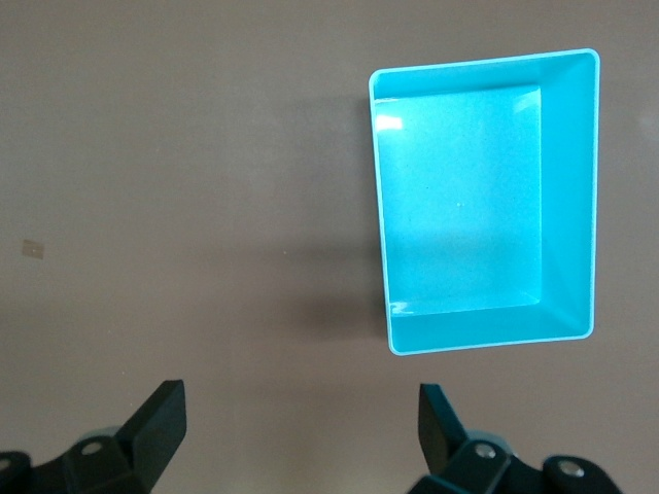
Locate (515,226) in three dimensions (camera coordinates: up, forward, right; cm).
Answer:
(2.9, 53.8, 24.8)

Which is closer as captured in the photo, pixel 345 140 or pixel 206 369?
pixel 345 140

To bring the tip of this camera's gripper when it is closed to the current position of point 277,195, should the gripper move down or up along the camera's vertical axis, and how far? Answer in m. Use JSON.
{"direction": "up", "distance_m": 0.131}

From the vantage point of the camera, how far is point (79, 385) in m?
0.581

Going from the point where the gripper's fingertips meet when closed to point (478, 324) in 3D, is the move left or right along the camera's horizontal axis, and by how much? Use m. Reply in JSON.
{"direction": "right", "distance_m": 0.200}

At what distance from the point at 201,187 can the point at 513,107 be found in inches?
16.62

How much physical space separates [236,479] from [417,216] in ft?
1.576

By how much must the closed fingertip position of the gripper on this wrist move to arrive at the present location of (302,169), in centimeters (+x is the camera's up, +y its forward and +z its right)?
(16.5, 36.4, -2.9)

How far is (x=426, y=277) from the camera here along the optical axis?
1.807 ft

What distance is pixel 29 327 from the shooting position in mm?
566

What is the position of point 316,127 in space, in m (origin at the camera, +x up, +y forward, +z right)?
(0.158, 0.519, -0.020)

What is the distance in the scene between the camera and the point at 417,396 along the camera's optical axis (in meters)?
0.582

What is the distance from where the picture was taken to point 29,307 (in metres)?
0.560

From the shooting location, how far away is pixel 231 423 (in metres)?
0.590

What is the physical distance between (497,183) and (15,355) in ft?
2.371

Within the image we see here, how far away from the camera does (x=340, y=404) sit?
1.917ft

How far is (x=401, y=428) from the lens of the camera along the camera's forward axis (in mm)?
590

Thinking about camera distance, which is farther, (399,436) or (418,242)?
(399,436)

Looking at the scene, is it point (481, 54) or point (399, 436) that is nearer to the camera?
point (481, 54)

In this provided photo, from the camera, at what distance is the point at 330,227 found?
541 mm

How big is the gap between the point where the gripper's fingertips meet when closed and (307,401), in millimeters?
452

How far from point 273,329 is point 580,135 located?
45.2cm

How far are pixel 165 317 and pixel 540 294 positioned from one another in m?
0.527

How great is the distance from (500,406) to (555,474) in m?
0.556

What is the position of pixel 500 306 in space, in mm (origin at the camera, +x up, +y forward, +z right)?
(-81, 556, 237)
